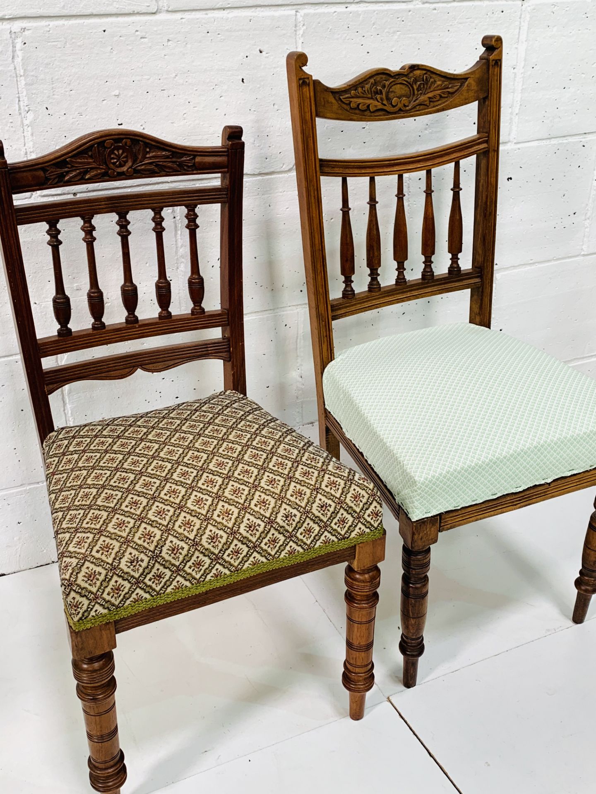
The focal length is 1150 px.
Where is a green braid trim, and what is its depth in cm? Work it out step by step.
Location: (217, 581)
Endpoints: (71, 626), (381, 531)
Apparent size = √((381 − 71)² + (626 − 531)²) = 324 px
Actual size ≈ 46.5 cm
Depth = focal length × actual size ÷ apparent size = 1150 × 46.5 ÷ 324 = 165.0 cm
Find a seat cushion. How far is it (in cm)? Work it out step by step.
Location: (191, 503)
Endpoints: (53, 522), (368, 482)
Apparent size = √((368 − 53)² + (522 − 482)²) = 318 px
Actual size ≈ 46.5 cm
Depth = focal length × actual size ÷ apparent size = 1150 × 46.5 ÷ 318 = 168.2 cm
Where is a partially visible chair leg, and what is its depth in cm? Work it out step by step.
Location: (361, 623)
Endpoints: (354, 718), (367, 543)
Apparent size = √((367 − 354)² + (718 − 543)²) = 175 px
Actual size ≈ 27.4 cm
Depth = focal length × actual size ÷ apparent size = 1150 × 27.4 ÷ 175 = 180.1 cm
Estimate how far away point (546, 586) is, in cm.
221.1
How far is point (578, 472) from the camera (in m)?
1.84
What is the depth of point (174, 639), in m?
2.10
